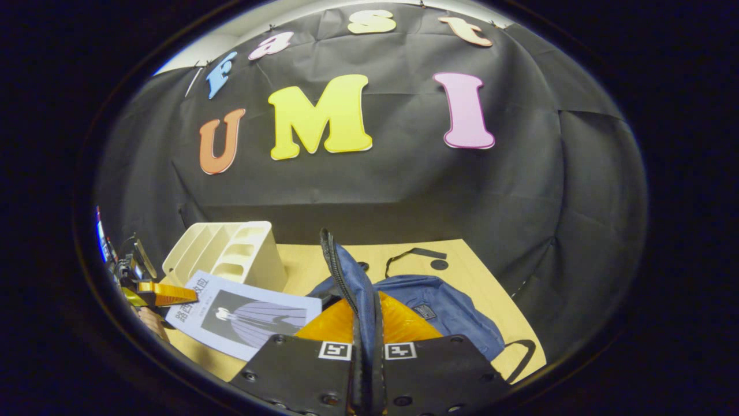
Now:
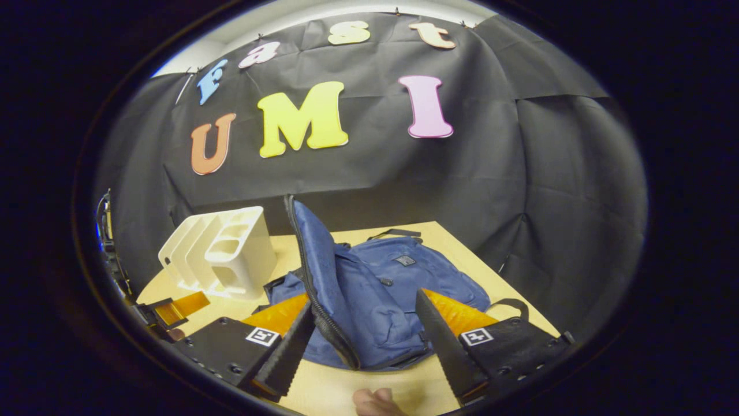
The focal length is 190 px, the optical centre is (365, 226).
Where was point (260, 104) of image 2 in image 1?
[271, 99]
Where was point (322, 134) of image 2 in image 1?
[342, 136]
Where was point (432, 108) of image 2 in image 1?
[472, 113]
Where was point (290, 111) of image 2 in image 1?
[305, 108]
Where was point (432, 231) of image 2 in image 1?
[458, 252]
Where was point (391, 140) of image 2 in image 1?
[422, 148]
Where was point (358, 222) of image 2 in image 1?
[379, 238]
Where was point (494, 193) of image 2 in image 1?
[527, 214]
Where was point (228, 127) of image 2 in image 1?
[237, 124]
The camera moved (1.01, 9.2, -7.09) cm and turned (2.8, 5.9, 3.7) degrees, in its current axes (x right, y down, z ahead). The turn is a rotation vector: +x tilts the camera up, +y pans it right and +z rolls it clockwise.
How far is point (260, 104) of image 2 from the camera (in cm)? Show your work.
Match in image 1: (271, 99)
Lens distortion: too large to triangulate
Depth ~ 52.9 cm
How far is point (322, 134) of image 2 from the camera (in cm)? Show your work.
Match in image 1: (342, 136)
Lens distortion: too large to triangulate
Depth ~ 59.0 cm
